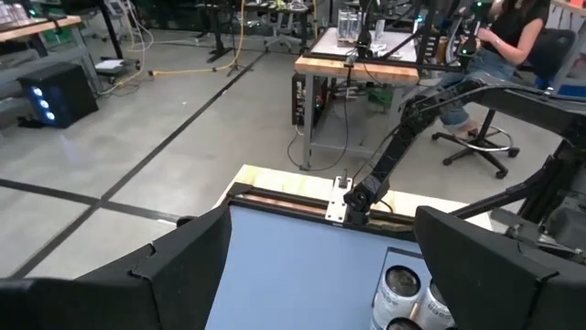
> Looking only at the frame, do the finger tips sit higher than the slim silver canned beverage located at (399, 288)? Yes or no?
yes
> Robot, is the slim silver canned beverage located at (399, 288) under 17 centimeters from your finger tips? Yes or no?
no
